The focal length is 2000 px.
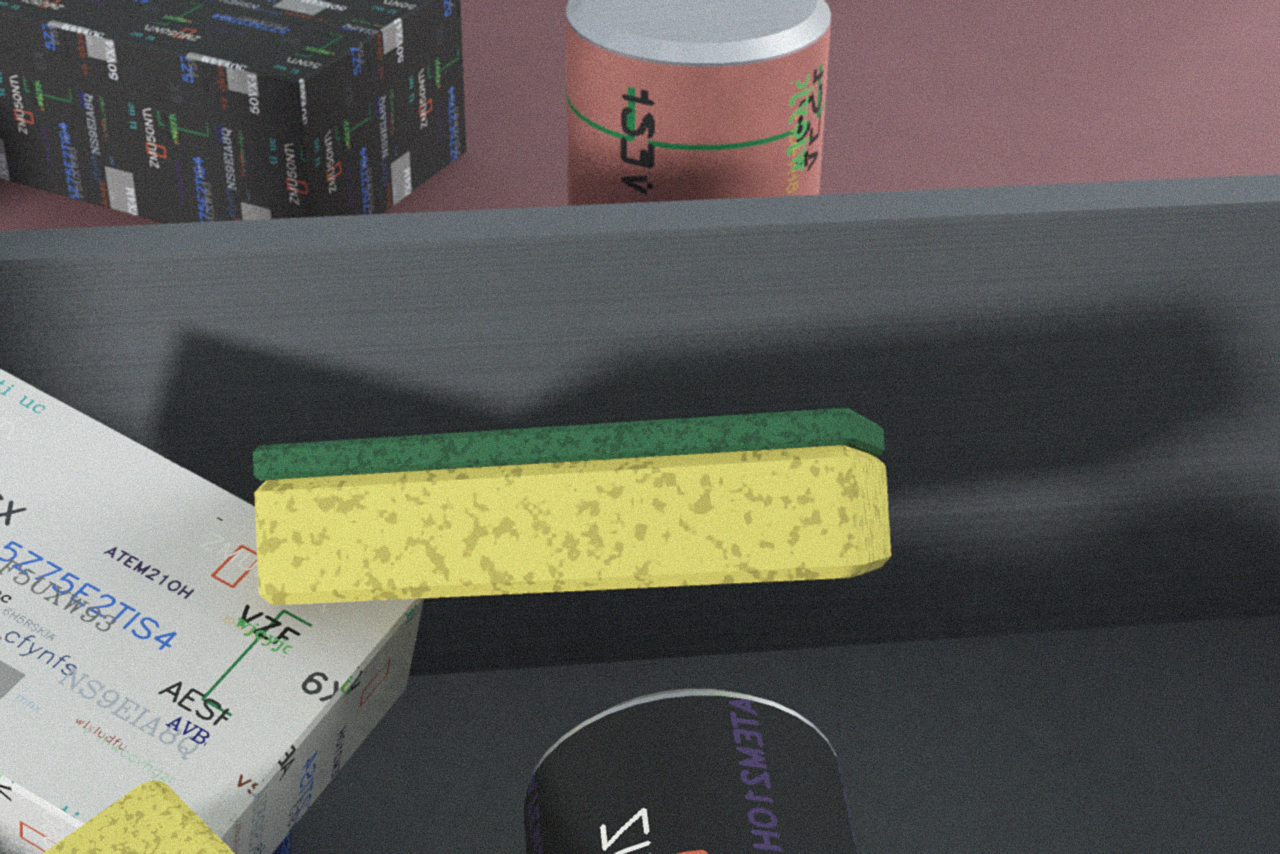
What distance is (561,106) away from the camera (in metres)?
0.758

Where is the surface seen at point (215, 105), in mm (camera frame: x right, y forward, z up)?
(-135, 637, 103)

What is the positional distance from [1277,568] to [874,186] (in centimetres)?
25.5

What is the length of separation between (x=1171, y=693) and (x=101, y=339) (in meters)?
0.259

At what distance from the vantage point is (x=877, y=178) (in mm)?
710

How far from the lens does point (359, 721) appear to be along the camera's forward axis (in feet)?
1.170

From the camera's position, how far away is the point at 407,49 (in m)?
0.668

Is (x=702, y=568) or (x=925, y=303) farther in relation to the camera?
(x=925, y=303)

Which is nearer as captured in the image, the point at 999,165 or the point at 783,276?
the point at 783,276

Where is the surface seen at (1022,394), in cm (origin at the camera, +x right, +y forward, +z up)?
(8.7, 45.3, 0.7)

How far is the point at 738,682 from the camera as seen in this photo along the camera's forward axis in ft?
1.564

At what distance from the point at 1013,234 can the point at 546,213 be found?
0.101 meters

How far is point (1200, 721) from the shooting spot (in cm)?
46.7

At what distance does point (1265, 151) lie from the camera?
0.732 meters

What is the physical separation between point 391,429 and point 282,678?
0.358 ft

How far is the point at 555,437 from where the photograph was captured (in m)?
0.332

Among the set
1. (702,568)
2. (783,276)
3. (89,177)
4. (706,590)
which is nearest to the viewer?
(702,568)

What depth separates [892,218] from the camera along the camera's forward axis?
1.392 feet

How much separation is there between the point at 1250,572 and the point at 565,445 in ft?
0.755

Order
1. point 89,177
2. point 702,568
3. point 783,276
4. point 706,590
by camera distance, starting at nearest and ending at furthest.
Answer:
point 702,568
point 783,276
point 706,590
point 89,177

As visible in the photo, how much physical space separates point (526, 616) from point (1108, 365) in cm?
14.7

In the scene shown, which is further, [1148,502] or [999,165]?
[999,165]

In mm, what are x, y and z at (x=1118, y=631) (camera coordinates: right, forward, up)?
(119, 494, -51)
